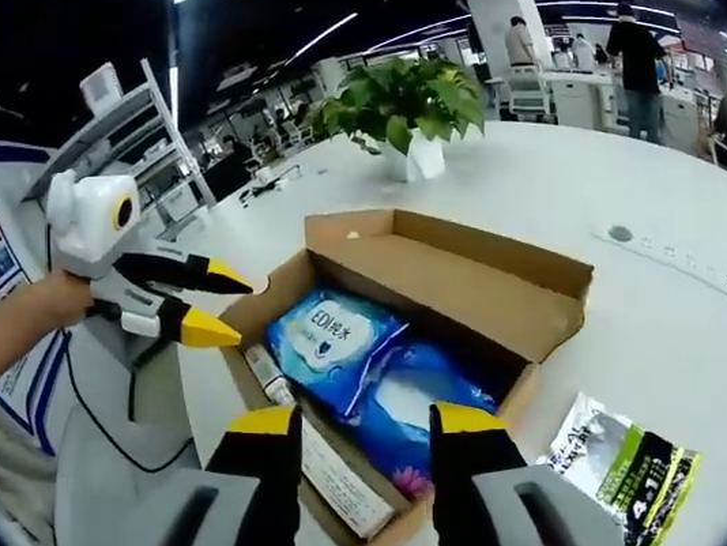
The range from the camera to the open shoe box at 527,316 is 20.0 cm.
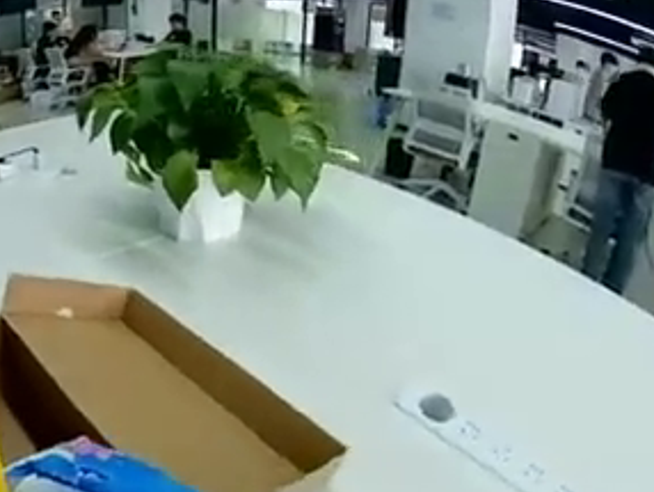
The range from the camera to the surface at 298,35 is 624.7 cm.
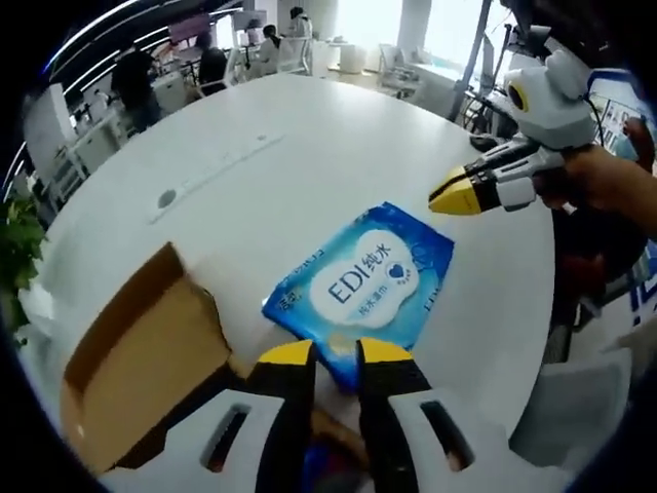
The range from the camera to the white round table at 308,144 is 36.3 cm.
